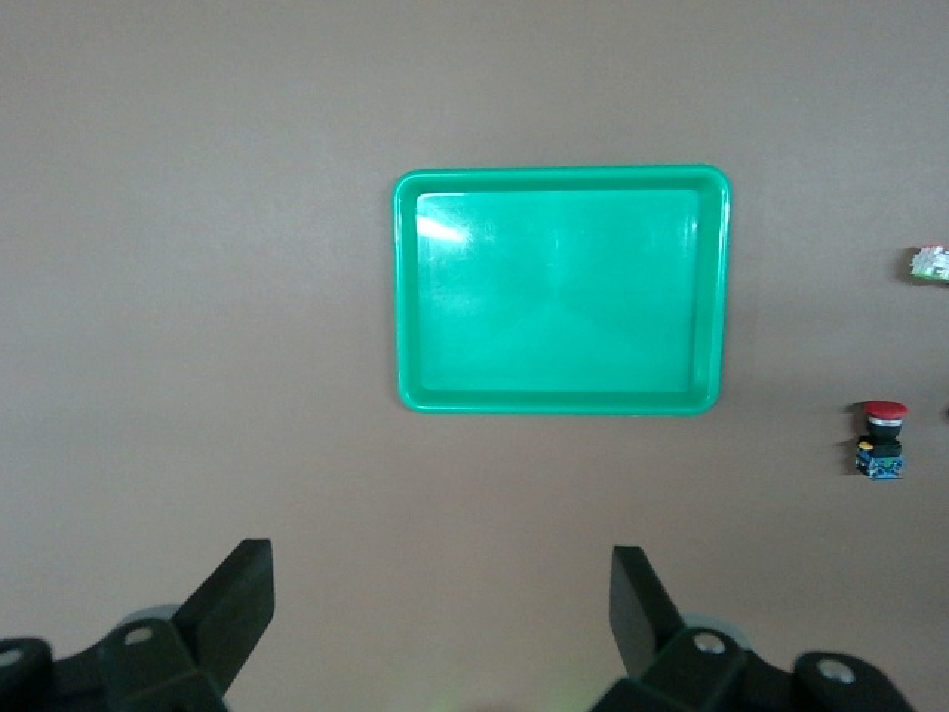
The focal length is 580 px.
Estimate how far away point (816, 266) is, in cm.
59.2
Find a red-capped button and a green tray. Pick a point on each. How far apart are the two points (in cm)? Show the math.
Red-capped button: at (878, 408), depth ≈ 59.5 cm
Green tray: at (561, 289), depth ≈ 61.3 cm
Gap in the image plane ≈ 35.3 cm
Depth gap = 61.3 - 59.5 = 1.8 cm
Straight-line distance = √(gap in the image plane² + depth gap²) = √(35.3² + 1.8²) = 35.3 cm
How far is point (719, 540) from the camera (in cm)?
65.2
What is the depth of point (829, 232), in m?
0.585
